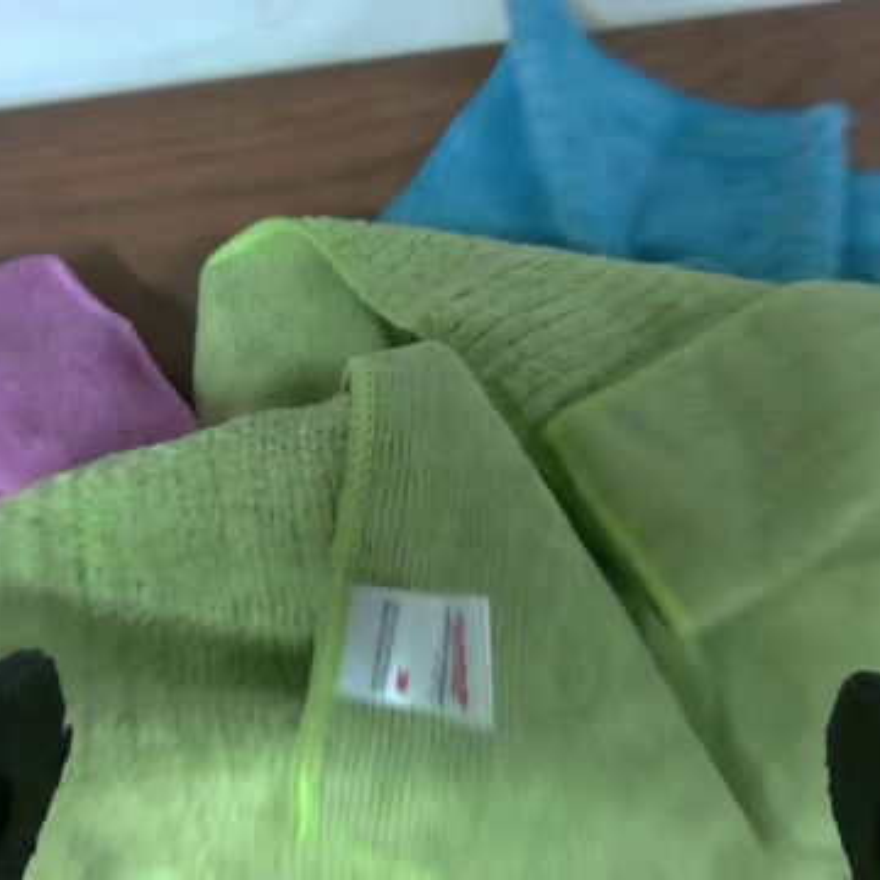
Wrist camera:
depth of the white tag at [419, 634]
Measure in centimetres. 15.0
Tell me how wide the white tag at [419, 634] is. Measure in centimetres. 2.7
